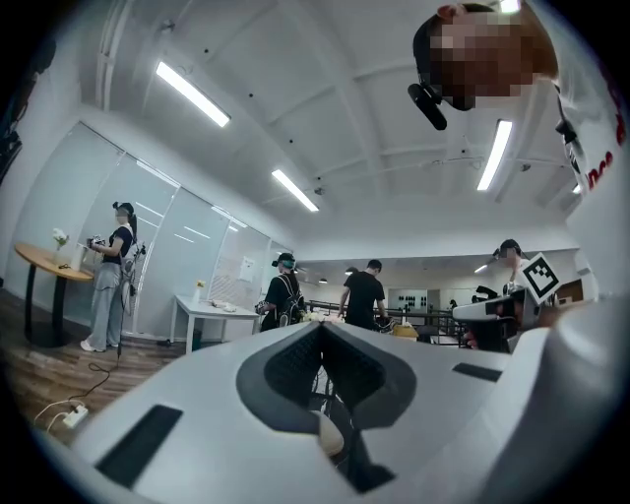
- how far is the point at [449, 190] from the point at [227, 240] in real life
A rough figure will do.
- 5.0 m.
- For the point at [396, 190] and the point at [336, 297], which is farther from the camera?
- The point at [336, 297].
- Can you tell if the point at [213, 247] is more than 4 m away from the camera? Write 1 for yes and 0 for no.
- 0
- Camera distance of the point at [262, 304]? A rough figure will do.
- 1.4 m.
